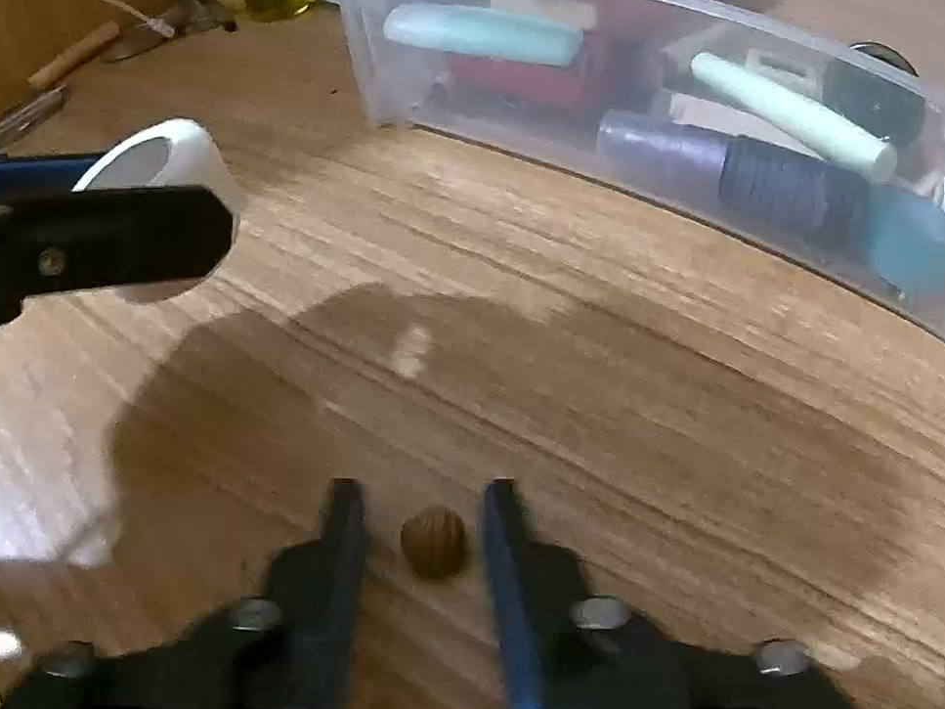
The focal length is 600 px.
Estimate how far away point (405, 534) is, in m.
0.127
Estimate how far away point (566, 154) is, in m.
0.193
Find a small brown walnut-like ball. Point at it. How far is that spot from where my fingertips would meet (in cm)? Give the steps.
Where the fingertips would meet: at (422, 516), depth ≈ 12.9 cm
Small brown walnut-like ball: at (434, 540), depth ≈ 12.4 cm
Forward = object depth - fingertip depth = 12.4 - 12.9 = -0.5 cm
Right of the fingertips ≈ 0.2 cm
Down from the fingertips ≈ 0.4 cm
Distance = √(forward² + right² + down²) = √((-0.5)² + 0.2² + 0.4²) = 0.7 cm
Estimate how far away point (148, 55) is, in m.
0.351
